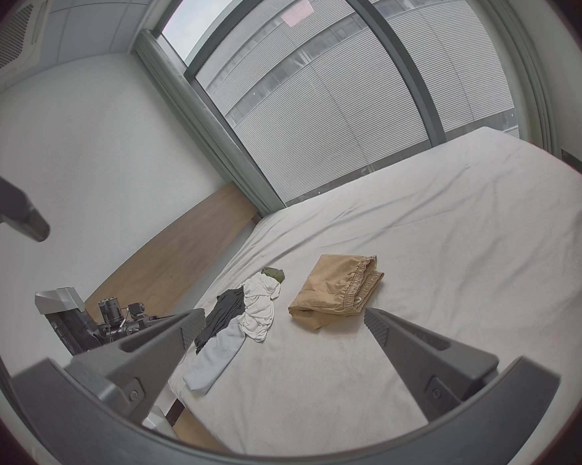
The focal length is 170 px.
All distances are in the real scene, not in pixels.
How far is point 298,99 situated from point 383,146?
2.360 feet

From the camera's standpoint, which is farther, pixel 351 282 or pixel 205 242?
pixel 205 242

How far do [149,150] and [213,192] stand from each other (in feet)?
2.139

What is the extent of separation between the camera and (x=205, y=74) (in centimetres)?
110.6

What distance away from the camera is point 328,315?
1.415ft

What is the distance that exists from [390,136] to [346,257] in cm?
102.2

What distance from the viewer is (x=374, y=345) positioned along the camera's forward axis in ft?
1.045

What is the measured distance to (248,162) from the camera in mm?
1389

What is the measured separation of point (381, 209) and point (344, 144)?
72.7 centimetres

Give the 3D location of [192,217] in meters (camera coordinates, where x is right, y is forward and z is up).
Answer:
(-0.727, 1.156, 0.106)

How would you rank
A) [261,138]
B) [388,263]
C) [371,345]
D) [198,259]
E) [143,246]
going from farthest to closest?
1. [261,138]
2. [198,259]
3. [143,246]
4. [388,263]
5. [371,345]

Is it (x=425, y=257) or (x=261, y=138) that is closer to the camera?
(x=425, y=257)

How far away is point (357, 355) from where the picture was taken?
323 mm

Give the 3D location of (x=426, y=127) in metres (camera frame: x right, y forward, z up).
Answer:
(0.930, 0.868, 0.698)

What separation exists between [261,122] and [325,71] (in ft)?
2.126

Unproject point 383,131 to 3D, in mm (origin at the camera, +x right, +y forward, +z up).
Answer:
(662, 1011, 704)

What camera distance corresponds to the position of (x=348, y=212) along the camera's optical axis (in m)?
0.836

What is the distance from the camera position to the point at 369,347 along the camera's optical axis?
32.2 centimetres

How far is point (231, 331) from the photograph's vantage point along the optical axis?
22.94 inches

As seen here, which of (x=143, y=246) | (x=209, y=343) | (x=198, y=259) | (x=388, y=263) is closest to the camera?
(x=388, y=263)

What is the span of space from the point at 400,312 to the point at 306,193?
4.223 ft

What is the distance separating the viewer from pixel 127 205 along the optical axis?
32.64 inches

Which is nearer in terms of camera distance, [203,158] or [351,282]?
[351,282]
